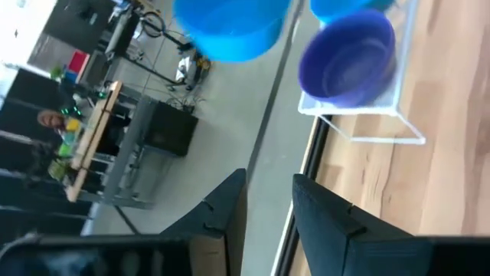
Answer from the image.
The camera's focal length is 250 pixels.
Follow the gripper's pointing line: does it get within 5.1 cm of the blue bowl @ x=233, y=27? no
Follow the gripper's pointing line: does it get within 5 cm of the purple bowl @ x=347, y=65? no
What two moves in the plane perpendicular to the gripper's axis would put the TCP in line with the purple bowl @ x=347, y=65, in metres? right by 0.126 m / up by 0.036 m
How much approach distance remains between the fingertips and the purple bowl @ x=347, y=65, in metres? 0.255 m
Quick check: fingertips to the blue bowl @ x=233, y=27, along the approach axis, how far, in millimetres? 180 mm
